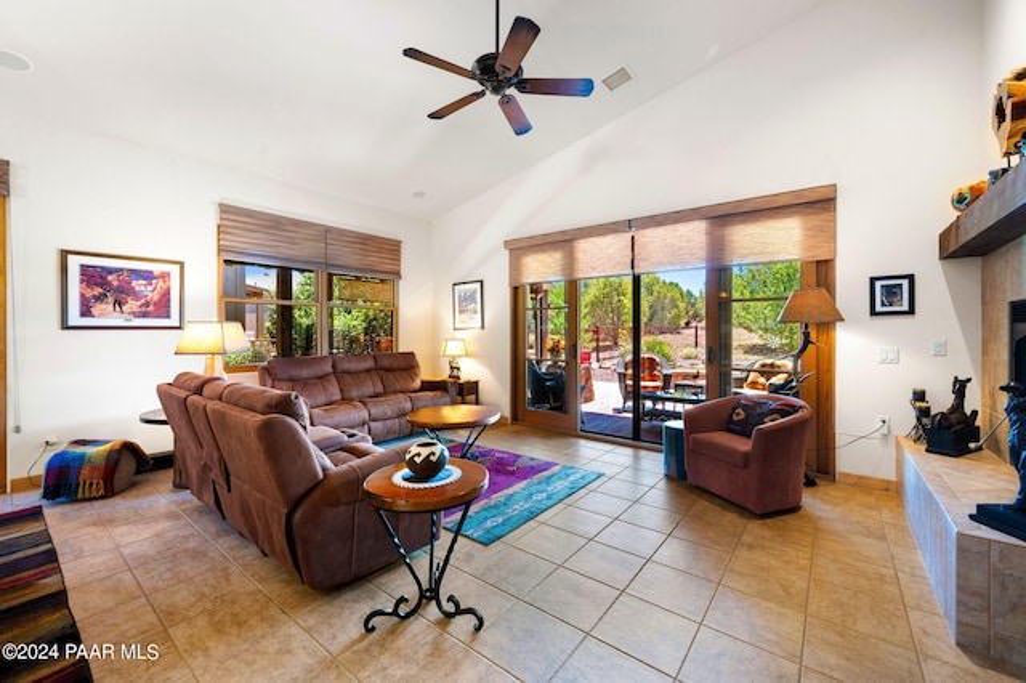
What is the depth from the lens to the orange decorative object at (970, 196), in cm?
289.3
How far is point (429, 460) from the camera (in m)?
1.809
